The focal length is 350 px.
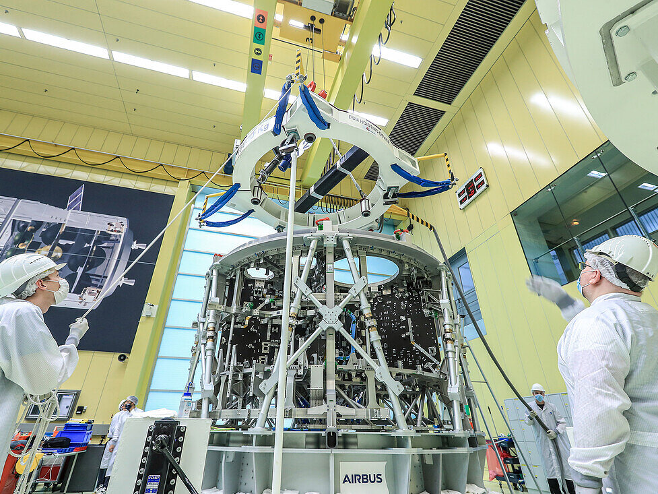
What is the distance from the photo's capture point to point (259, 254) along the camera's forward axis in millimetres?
4656

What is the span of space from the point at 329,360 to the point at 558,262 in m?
5.35

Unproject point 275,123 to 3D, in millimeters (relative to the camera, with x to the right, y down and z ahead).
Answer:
(-610, -1385, 3918)

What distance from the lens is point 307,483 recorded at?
304 centimetres

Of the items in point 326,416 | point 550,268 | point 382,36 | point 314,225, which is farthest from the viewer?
point 382,36

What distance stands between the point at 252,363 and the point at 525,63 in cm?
874

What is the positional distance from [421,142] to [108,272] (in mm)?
10032

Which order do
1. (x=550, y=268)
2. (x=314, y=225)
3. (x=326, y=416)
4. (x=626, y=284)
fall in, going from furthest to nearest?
(x=550, y=268)
(x=314, y=225)
(x=326, y=416)
(x=626, y=284)

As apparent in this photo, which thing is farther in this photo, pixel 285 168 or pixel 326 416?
pixel 285 168

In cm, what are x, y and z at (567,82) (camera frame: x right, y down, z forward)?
(464, -320, 700)

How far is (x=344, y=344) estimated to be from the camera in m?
4.61

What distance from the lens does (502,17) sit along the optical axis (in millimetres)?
8350

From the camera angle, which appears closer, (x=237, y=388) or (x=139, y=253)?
(x=237, y=388)

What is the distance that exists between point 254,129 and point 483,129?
7196 millimetres

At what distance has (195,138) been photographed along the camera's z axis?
1136 centimetres

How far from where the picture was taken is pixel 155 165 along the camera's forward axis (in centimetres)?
1075

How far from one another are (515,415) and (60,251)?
11.1 metres

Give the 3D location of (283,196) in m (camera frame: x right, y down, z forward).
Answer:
(-1.53, -1.67, 11.55)

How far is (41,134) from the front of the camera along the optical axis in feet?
33.4

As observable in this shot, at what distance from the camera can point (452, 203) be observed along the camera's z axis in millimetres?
10199

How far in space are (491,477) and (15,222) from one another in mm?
11962

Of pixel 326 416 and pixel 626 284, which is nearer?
pixel 626 284

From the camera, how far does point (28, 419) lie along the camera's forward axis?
6.74 m
